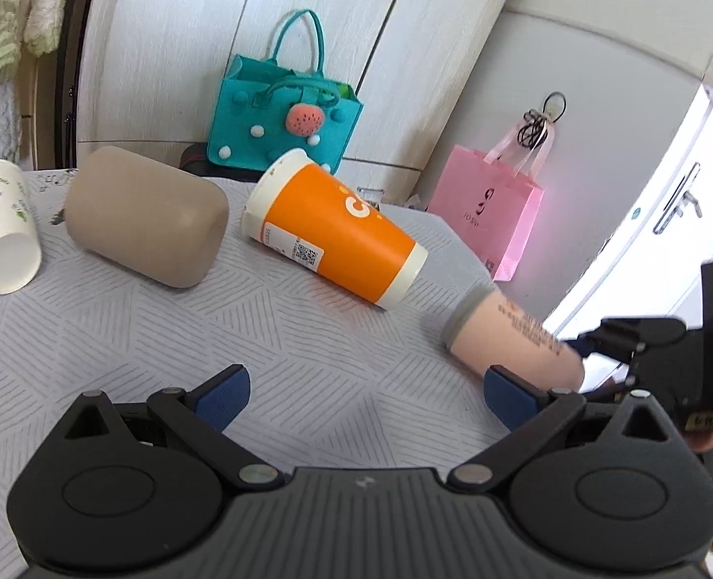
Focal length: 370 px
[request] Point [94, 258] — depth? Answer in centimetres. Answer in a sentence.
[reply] Point [94, 258] has a depth from the camera of 22.2 centimetres.
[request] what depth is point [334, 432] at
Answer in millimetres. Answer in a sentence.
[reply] In this image, the depth of point [334, 432] is roughly 205 millimetres.
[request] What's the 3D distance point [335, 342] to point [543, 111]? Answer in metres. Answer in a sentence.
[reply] A string stretched from point [335, 342] to point [543, 111] would measure 0.876 metres.
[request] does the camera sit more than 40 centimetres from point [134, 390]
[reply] No.
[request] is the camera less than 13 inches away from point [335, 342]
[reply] Yes.
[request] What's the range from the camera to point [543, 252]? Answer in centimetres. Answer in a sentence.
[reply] In camera coordinates, point [543, 252] has a depth of 79.7 centimetres.
